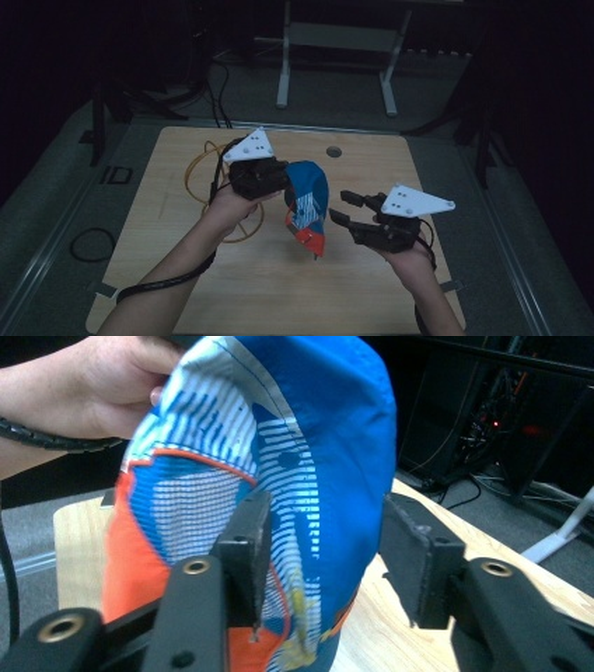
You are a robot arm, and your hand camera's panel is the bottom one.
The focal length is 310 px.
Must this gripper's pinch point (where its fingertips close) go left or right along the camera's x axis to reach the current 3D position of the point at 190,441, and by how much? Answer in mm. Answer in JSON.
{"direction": "left", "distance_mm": 48}

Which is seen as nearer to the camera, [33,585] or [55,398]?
[55,398]

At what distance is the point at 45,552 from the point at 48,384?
4.425 feet

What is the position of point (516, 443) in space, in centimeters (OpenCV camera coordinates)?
(120.1, -33.1, 165.1)

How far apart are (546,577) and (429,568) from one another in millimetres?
513

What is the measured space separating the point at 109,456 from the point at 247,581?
130.3 centimetres

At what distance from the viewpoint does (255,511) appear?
0.085m

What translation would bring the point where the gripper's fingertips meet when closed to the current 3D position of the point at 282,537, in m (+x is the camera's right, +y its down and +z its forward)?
(-0.015, 0.008, 0.020)

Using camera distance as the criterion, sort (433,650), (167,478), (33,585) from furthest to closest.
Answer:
(33,585)
(433,650)
(167,478)

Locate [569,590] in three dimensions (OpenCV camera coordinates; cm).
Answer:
(38.7, 12.3, 42.8)

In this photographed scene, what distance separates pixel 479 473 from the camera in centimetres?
191.9

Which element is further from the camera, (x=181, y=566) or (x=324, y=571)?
(x=324, y=571)

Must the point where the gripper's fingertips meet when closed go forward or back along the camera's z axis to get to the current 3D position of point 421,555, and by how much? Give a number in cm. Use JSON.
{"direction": "back", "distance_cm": 3.9}

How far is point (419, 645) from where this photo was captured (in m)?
0.346

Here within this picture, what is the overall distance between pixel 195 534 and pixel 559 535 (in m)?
1.871

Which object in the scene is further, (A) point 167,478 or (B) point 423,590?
(A) point 167,478

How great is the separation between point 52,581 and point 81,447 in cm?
120.3

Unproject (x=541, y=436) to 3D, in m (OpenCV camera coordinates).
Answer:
(1.155, -0.319, 1.423)

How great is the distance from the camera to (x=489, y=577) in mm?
61

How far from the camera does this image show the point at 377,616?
373 millimetres

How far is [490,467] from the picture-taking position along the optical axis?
1930 millimetres

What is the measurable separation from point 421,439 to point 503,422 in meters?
0.568

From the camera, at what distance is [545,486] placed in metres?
1.662

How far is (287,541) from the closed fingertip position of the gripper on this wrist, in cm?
2.7

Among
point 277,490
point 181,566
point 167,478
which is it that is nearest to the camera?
point 181,566

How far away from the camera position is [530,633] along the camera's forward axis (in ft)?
0.157

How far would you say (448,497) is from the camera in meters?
1.728
